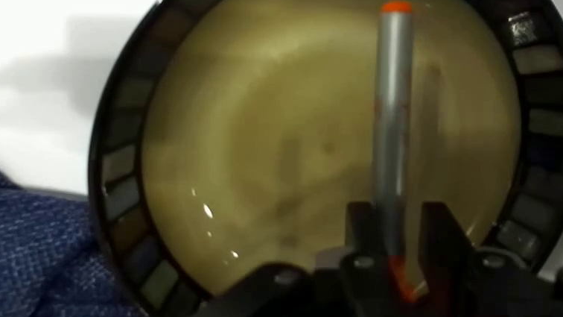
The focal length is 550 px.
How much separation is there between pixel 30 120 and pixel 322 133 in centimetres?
13.3

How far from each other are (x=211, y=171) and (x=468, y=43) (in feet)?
0.41

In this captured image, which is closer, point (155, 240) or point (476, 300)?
point (476, 300)

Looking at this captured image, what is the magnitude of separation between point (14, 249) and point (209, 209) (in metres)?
0.08

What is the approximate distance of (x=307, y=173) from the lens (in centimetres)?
26.1

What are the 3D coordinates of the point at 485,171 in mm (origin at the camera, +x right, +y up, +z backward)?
(98, -6, -259)

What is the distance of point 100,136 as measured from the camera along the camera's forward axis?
19.4 centimetres

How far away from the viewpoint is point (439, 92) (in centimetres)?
25.3

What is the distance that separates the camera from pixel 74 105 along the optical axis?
25.2cm

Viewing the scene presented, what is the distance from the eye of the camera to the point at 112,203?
211 millimetres

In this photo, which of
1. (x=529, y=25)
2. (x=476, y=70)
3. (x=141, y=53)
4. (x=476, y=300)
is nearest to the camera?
(x=476, y=300)

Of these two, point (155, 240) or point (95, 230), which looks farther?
point (155, 240)

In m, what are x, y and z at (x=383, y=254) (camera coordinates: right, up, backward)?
(0.025, -0.024, -0.132)

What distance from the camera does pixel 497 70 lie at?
0.24 m

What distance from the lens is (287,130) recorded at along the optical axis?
0.827 feet

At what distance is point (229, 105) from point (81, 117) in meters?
0.07

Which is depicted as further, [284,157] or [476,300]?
[284,157]

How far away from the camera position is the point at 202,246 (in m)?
0.25

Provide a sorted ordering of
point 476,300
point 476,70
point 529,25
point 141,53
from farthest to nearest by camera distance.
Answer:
1. point 476,70
2. point 529,25
3. point 141,53
4. point 476,300

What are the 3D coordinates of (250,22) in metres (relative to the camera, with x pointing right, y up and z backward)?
(-0.012, 0.055, -0.225)

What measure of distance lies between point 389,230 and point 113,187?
0.11 meters

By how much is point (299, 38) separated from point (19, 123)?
132mm

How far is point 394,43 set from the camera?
0.16 metres
